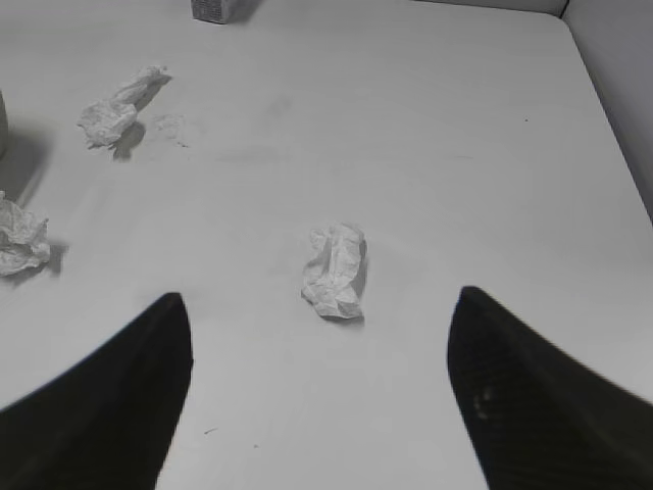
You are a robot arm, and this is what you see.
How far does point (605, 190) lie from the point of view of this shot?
0.440 m.
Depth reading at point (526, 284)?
0.377 m.
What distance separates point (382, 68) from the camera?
0.538 m.
